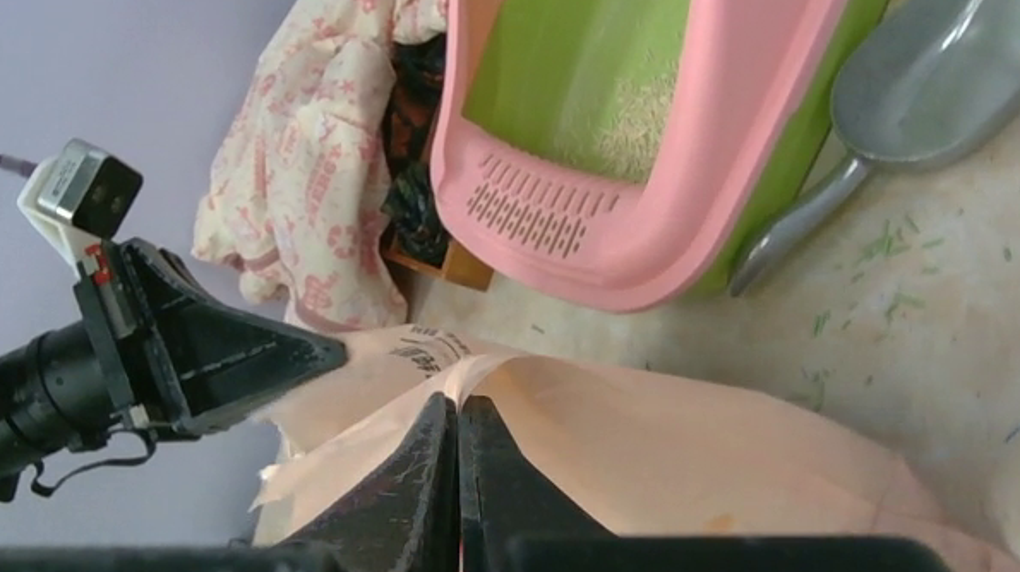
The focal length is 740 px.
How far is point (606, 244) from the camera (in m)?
0.40
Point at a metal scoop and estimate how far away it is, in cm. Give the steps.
Location: (945, 72)
Edges: (869, 35), (979, 146)
Apparent span = √((979 - 869)² + (146 - 35)²) = 156 px
True span ≈ 7.7 cm
Distance = focal length · true span / apparent span = 740 · 7.7 / 156 = 36.5 cm
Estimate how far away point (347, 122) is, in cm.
61.1
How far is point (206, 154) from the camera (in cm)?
80.8
